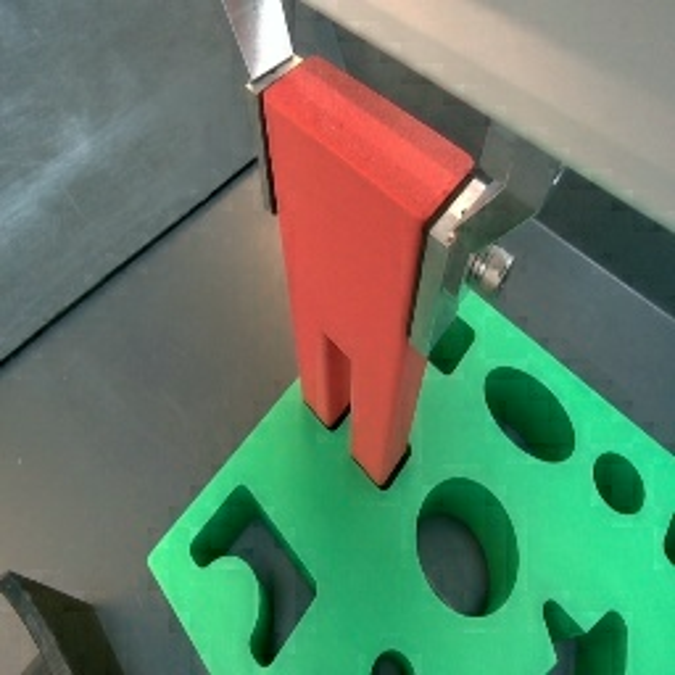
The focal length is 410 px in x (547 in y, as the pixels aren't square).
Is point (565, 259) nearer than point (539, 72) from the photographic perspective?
No

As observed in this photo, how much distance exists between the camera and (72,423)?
0.962ft

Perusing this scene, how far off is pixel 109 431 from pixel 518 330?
284 mm

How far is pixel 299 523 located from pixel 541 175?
17.5 centimetres

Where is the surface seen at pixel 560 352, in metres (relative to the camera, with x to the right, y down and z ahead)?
(0.177, 0.008, 0.314)

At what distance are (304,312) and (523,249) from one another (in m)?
0.26

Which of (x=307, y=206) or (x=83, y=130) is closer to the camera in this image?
(x=307, y=206)

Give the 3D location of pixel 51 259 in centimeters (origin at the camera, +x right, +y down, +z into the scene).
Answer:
(-22.8, -4.8, 33.3)

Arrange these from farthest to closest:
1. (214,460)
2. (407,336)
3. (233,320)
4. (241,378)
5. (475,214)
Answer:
(233,320) > (241,378) > (214,460) > (407,336) > (475,214)

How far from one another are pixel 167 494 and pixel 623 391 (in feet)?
1.07

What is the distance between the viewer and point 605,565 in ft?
0.67

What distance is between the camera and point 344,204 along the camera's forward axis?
0.12 m

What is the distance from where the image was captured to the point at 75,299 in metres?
0.34

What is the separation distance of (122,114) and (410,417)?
0.33m

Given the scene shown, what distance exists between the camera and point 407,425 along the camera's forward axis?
0.638 ft

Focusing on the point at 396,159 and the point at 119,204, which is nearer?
the point at 396,159

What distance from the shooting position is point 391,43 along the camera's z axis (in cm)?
8.3

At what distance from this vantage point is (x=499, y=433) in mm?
233

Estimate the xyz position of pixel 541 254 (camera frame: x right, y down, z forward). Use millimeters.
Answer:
(185, -54, 357)

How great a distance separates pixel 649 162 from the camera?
0.06 meters

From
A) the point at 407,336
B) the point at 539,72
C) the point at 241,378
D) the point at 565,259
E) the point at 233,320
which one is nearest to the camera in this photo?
the point at 539,72

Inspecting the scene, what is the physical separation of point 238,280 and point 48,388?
154mm

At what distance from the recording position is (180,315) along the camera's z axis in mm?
332
